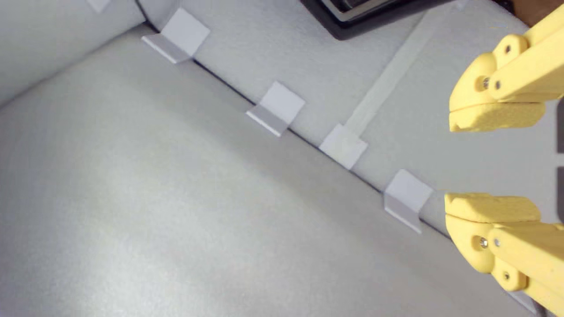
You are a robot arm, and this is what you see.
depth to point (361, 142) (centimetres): 53.2
